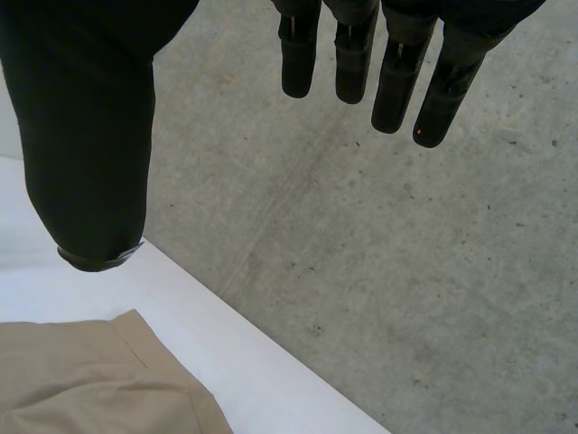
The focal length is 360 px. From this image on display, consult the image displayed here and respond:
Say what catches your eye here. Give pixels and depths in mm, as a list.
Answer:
- mottled wall (406,272): 665 mm
- bench (245,363): 591 mm

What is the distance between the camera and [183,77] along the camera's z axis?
2.688 ft

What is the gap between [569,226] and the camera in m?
0.597

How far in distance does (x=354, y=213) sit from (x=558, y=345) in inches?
16.04

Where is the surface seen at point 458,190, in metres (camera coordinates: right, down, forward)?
(0.316, -0.043, 0.648)

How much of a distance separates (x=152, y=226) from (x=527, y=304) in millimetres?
769

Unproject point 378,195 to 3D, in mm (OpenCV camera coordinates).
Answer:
(179, -35, 687)

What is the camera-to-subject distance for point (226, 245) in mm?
769

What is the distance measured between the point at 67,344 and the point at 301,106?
57.6cm

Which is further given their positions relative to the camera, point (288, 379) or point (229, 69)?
point (229, 69)

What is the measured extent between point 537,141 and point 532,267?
8.63 inches

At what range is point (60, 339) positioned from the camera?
39.5 centimetres

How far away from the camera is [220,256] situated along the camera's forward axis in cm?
77.1

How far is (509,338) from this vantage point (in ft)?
2.013

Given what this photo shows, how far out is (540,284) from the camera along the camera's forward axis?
1.984 ft

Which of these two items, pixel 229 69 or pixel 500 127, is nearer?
pixel 500 127

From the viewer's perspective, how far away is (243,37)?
78.2cm
